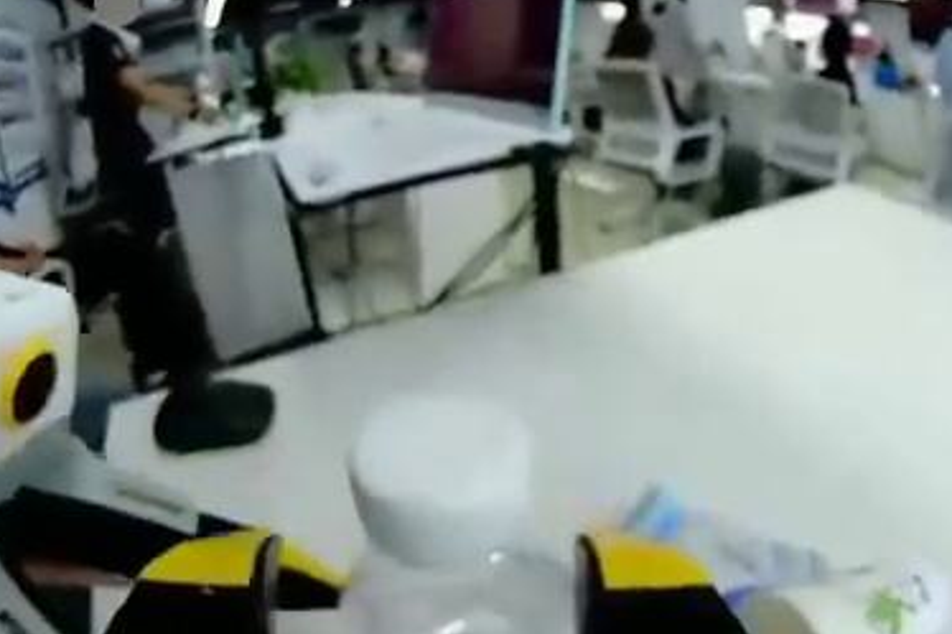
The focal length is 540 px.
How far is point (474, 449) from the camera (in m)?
0.090
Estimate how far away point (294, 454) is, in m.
0.352
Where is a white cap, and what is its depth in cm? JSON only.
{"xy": [439, 464], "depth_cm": 8.8}
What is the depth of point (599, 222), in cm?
279.7
